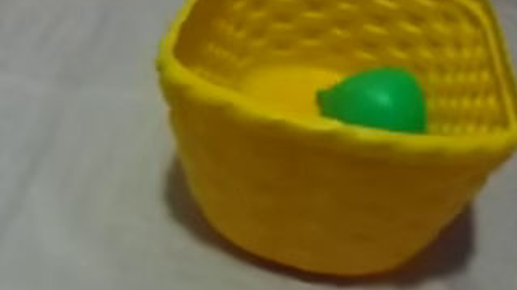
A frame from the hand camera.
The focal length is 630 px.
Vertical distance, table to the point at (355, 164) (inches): 3.5
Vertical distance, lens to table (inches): 10.1
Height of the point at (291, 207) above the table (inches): 2.1
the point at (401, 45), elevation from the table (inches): 1.6
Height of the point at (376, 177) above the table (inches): 3.3
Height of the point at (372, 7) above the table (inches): 2.4
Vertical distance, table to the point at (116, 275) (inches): 0.0
